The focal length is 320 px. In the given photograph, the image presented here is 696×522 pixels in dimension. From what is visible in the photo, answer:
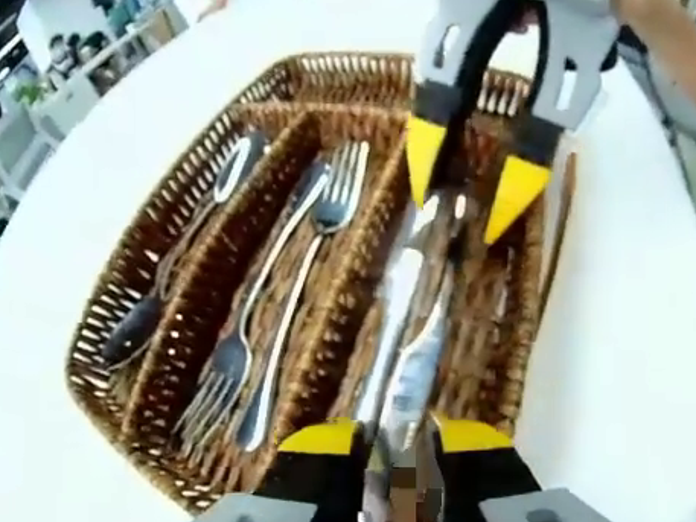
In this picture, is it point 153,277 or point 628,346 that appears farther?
point 153,277

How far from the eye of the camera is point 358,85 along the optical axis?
289 mm

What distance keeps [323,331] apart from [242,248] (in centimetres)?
9.2

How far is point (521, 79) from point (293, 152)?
0.642 feet

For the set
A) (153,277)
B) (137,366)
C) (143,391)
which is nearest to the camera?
(143,391)

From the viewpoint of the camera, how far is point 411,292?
17.5 cm

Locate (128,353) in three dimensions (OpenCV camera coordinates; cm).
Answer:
(-15.5, 6.0, 18.0)

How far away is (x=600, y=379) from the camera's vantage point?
135mm

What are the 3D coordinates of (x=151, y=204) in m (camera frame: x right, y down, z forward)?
(-0.148, -0.044, 0.208)

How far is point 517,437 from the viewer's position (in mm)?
133

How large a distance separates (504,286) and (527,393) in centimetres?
6.3

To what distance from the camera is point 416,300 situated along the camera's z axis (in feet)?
0.567

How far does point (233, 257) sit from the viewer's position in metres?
0.193

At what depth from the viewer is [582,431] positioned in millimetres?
124

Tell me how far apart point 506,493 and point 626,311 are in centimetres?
17.6

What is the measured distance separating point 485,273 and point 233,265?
0.153 meters

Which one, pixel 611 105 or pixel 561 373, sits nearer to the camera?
pixel 561 373

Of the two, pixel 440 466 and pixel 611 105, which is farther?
pixel 611 105

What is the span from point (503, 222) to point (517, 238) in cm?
3.9

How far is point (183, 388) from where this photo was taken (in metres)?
0.165

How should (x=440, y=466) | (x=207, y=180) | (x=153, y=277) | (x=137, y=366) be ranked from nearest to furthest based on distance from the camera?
(x=440, y=466)
(x=137, y=366)
(x=153, y=277)
(x=207, y=180)

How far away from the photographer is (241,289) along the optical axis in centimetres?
19.9

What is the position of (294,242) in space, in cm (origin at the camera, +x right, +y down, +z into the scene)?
(-3.5, -1.2, 20.9)
